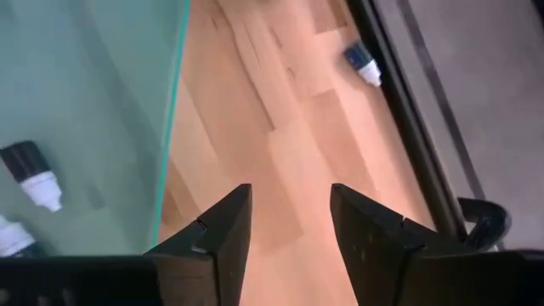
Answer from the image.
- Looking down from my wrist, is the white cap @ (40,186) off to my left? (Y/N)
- Y
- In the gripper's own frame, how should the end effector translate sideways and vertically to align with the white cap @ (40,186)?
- 16.8 cm to the left / 3.1 cm down
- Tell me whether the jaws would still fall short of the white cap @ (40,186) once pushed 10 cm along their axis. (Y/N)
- N
